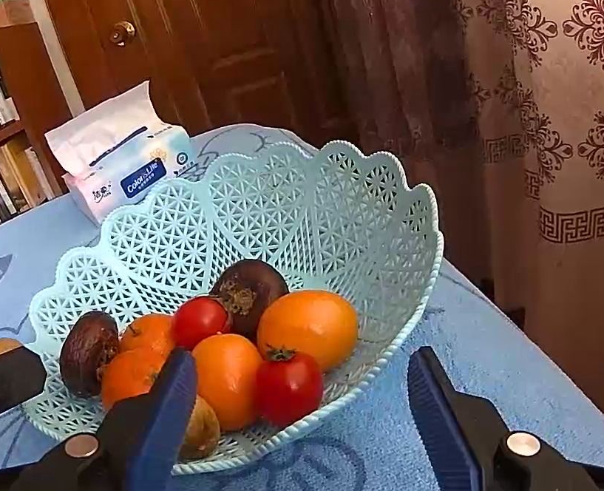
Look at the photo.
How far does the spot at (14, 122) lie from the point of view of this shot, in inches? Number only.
39.8

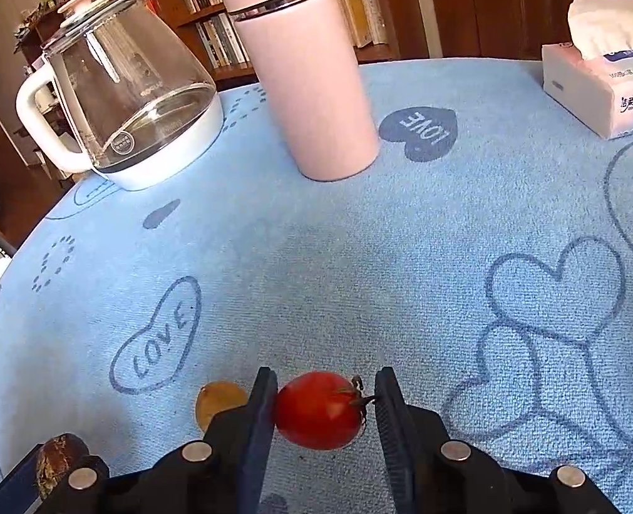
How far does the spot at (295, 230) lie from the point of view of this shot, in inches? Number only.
9.3

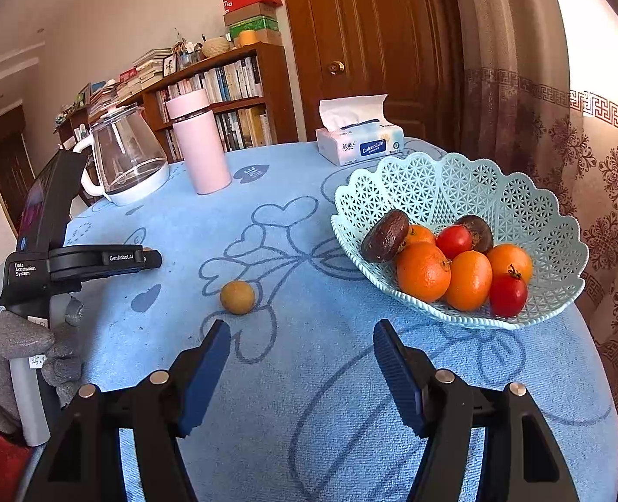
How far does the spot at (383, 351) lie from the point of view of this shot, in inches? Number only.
3.9

